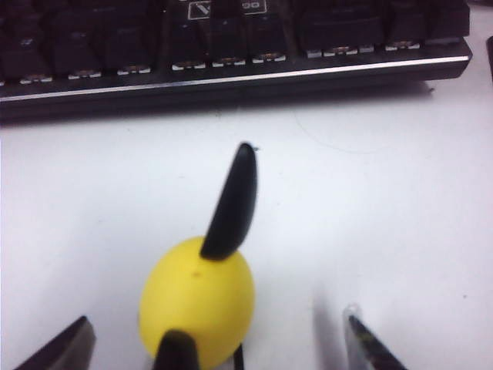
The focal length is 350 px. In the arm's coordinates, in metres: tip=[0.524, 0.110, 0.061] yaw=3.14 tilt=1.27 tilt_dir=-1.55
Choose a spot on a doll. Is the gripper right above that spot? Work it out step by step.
Doll: pixel (196, 308)
Spot straight below the gripper: (217, 320)
Error right in the picture ~ -0.002 m
Error up in the picture ~ -0.005 m (measured in the arm's xy plane; from this camera angle, the point appears above the landing spot)
Picture right, in the arm's axes = (cos(yaw), sin(yaw)) = (cos(3.14), sin(3.14)) = (-1.000, 0.002)
Picture up, in the arm's axes = (-sin(yaw), cos(yaw)) = (-0.002, -1.000)
Move = error right * picture right + error up * picture up = -0.002 * (-1.000, 0.002) + (-0.005) * (-0.002, -1.000) = (0.002, 0.005) m
New position = tip + move = (0.524, 0.110) + (0.002, 0.005) = (0.526, 0.115) m
Length of the move = sqrt(0.002**2 + 0.005**2) = 0.005 m
Lined up (within 0.02 m)? 0.005 < 0.02, so yes
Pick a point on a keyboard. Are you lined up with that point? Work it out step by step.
Keyboard: pixel (231, 45)
Spot straight below the gripper: (217, 320)
Error right in the picture ~ -0.002 m
Error up in the picture ~ 0.119 m
Picture right, in the arm's axes = (cos(yaw), sin(yaw)) = (cos(3.14), sin(3.14)) = (-1.000, 0.002)
Picture up, in the arm's axes = (-sin(yaw), cos(yaw)) = (-0.002, -1.000)
Move = error right * picture right + error up * picture up = -0.002 * (-1.000, 0.002) + 0.119 * (-0.002, -1.000) = (0.002, -0.119) m
New position = tip + move = (0.524, 0.110) + (0.002, -0.119) = (0.526, -0.009) m
Length of the move = sqrt(0.002**2 + (-0.119)**2) = 0.119 m
Lined up (within 0.02 m)? 0.119 >= 0.02, so no
